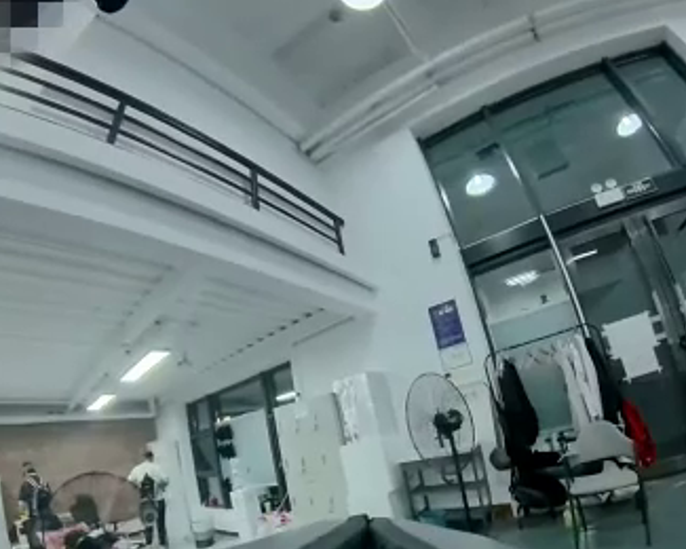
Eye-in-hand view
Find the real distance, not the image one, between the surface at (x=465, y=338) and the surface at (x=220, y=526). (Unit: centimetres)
548.9 centimetres.
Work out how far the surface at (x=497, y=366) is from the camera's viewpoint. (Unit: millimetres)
2886 millimetres.
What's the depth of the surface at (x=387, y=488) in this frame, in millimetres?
2605 millimetres.
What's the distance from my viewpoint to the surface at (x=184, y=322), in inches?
143.3 inches.
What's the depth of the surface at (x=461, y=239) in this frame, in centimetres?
393.8 centimetres.
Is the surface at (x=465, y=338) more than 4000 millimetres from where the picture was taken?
No.
